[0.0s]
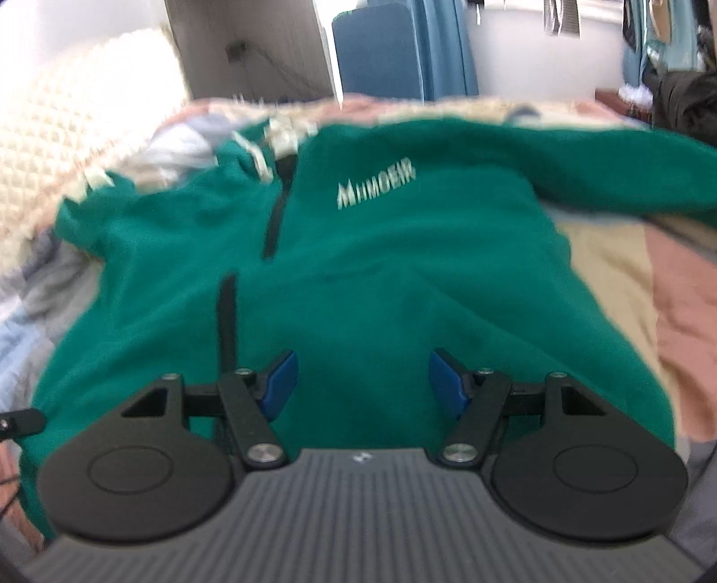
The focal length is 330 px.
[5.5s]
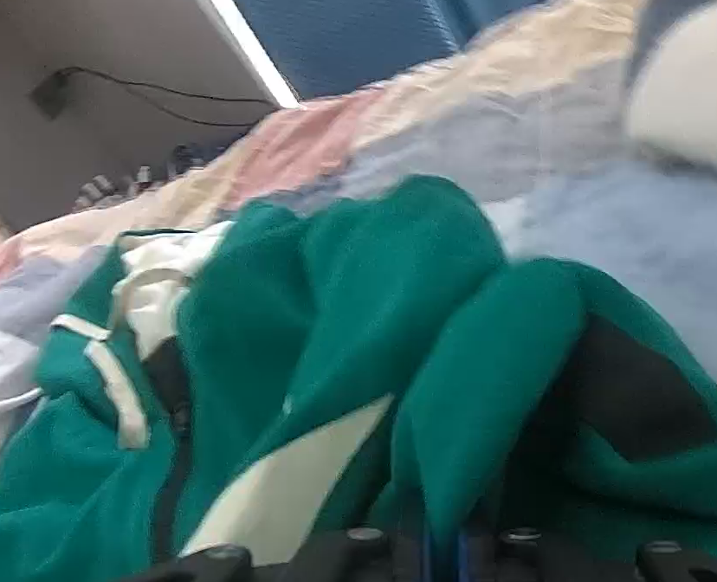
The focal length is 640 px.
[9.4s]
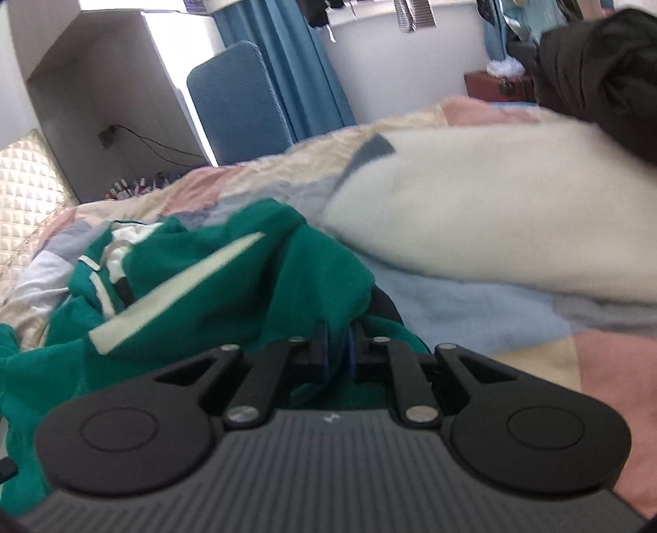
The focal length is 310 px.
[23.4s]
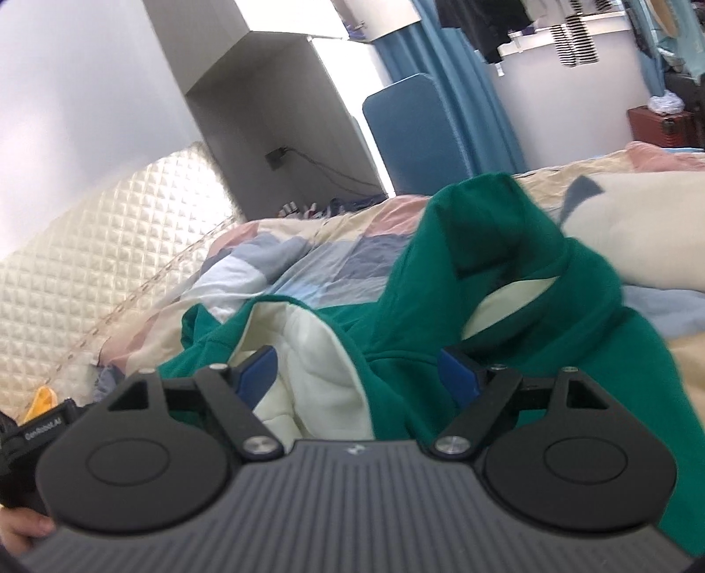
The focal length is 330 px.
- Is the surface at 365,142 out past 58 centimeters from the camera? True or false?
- true
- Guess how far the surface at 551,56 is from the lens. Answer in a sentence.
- In camera coordinates, the surface at 551,56 has a depth of 153.2 centimeters.
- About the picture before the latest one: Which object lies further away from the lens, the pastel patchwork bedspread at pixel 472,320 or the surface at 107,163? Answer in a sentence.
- For the pastel patchwork bedspread at pixel 472,320 versus the surface at 107,163, the deeper object is the surface at 107,163.
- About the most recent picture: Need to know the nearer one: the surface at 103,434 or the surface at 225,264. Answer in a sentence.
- Between the surface at 103,434 and the surface at 225,264, the lens is nearest to the surface at 103,434.
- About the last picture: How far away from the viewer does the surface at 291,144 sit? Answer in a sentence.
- In camera coordinates, the surface at 291,144 has a depth of 147.4 centimeters.
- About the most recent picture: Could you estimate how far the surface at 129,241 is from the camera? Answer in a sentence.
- The surface at 129,241 is at a depth of 83.2 centimeters.
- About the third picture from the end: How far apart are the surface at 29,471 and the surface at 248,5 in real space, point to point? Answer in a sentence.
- distance from the surface at 29,471 to the surface at 248,5 is roughly 117.8 centimeters
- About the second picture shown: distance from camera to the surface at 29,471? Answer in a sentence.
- Seen from the camera, the surface at 29,471 lies at a depth of 39.3 centimeters.
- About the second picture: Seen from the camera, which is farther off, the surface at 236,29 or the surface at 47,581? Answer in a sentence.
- When the surface at 236,29 and the surface at 47,581 are compared by camera distance, the farther is the surface at 236,29.
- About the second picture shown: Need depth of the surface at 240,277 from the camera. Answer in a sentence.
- The camera sees the surface at 240,277 at a depth of 34.6 centimeters.
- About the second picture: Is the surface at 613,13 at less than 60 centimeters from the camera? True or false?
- true
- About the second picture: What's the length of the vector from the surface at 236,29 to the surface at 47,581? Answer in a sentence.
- The 3D distance between the surface at 236,29 and the surface at 47,581 comes to 128.8 centimeters.
